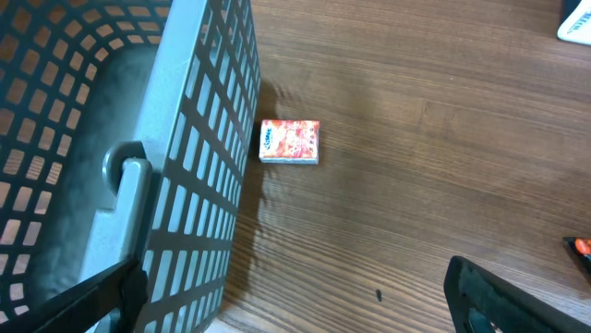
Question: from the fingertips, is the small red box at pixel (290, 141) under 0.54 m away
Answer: Yep.

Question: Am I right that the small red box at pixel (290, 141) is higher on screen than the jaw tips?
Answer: Yep.

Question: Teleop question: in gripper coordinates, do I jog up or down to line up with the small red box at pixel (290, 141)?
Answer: Down.

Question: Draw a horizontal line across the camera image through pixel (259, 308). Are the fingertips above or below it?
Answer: Above.

